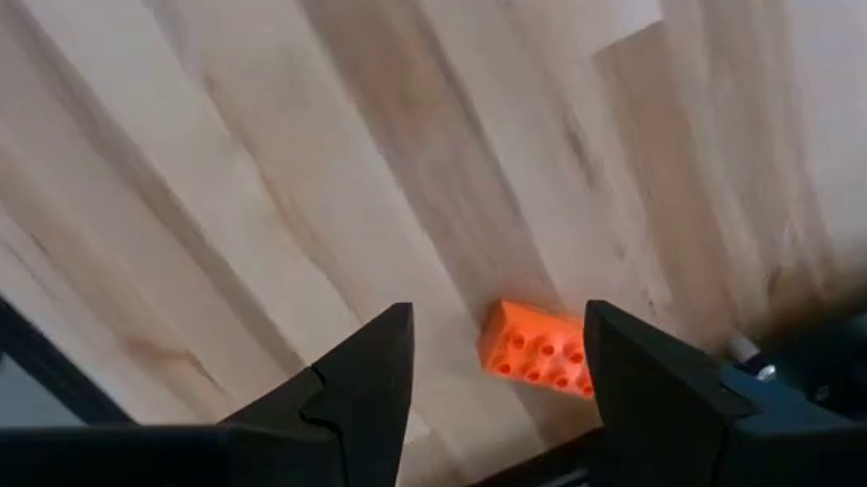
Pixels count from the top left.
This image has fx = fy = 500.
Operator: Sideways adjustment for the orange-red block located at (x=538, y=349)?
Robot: Roughly 0.028 metres to the right for the orange-red block located at (x=538, y=349).
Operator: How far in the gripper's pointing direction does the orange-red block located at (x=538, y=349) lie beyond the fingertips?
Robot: About 0.115 metres.
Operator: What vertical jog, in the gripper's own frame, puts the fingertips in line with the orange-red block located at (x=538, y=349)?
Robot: The gripper's vertical error to the orange-red block located at (x=538, y=349), expressed in its own frame, is 0.083 metres down.
